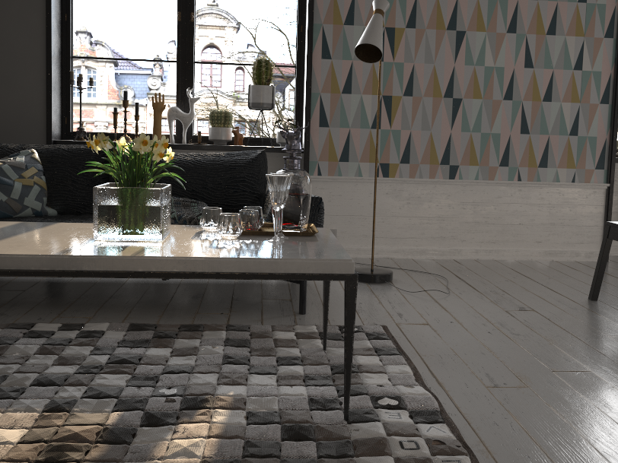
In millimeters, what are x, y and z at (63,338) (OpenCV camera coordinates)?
(-992, 432, 2773)

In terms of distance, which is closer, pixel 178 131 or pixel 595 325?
pixel 595 325

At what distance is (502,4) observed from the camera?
4.81 m

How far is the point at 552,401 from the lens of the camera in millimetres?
2283

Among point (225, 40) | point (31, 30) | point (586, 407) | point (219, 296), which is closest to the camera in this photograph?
point (586, 407)

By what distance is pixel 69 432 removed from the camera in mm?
1904

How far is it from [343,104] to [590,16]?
195 cm

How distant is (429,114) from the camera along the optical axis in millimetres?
4882

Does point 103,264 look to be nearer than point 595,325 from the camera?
Yes

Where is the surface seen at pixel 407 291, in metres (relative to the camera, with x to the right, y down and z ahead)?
(0.56, 0.34, 3.86)

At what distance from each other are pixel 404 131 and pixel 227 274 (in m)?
3.20

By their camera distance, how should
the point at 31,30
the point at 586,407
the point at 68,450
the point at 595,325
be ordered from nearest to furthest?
the point at 68,450
the point at 586,407
the point at 595,325
the point at 31,30

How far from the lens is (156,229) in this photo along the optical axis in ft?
7.18

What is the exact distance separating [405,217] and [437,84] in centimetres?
101

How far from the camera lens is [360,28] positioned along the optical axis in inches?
187

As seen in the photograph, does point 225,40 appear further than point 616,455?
Yes

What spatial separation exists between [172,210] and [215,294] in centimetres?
57

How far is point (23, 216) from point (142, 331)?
106cm

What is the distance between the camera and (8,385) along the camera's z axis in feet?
7.59

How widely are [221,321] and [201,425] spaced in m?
1.21

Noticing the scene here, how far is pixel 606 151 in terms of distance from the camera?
5014 mm

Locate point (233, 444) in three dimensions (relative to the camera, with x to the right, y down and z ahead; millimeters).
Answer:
(-205, 576, 1859)

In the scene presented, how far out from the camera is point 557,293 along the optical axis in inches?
156
